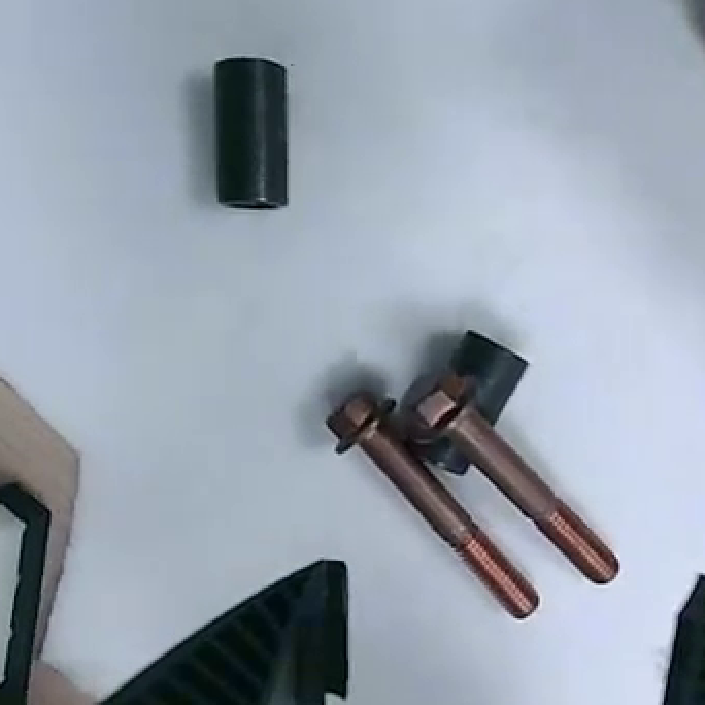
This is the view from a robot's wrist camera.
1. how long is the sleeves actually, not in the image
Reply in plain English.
In real life, the sleeves is about 3.4 cm long.
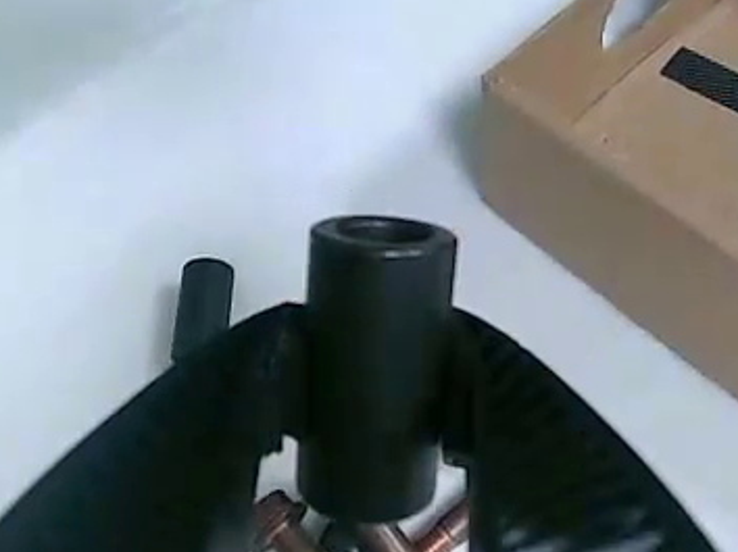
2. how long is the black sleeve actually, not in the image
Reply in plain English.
In real life, the black sleeve is about 4.4 cm long.
